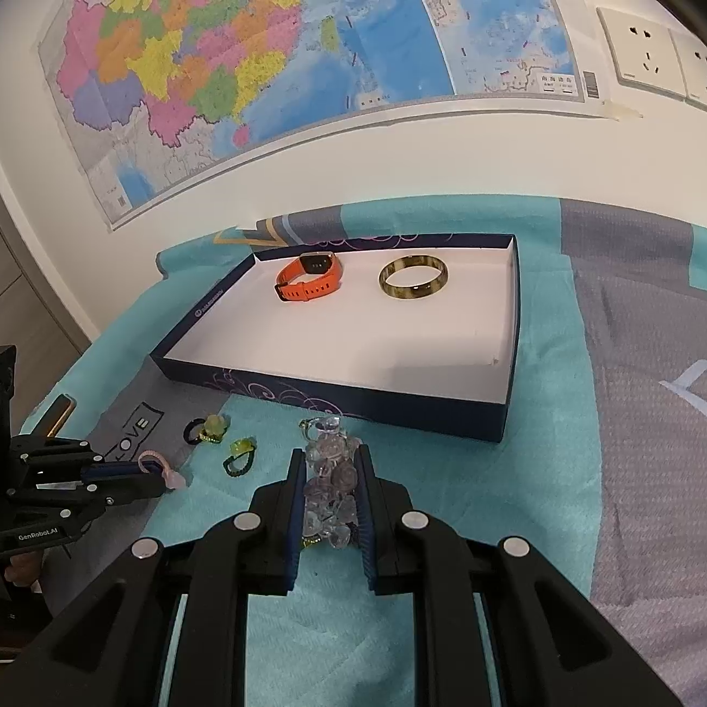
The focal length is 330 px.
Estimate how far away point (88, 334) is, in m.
1.210
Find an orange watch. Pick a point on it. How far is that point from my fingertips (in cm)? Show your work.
Where the fingertips would meet: at (330, 467), depth ≈ 12.9 cm
Orange watch: at (312, 264), depth ≈ 33.8 cm
Forward = object depth − fingertip depth = 33.8 − 12.9 = 20.9 cm
Right of the fingertips ≈ -1.7 cm
Down from the fingertips ≈ -15.5 cm
Total distance = √(forward² + right² + down²) = √(20.9² + (-1.7)² + (-15.5)²) = 26.1 cm
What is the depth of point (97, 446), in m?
0.268
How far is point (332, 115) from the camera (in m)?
0.293
